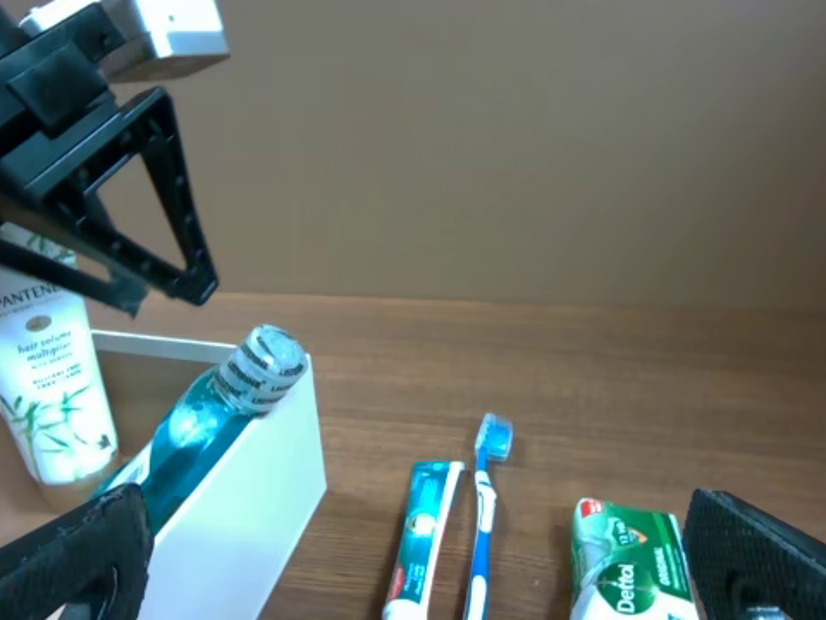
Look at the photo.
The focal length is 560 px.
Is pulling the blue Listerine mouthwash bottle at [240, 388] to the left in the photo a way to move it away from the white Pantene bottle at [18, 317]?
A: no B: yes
A: no
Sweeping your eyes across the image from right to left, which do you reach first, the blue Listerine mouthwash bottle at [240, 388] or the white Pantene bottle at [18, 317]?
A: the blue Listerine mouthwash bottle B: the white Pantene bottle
A: the blue Listerine mouthwash bottle
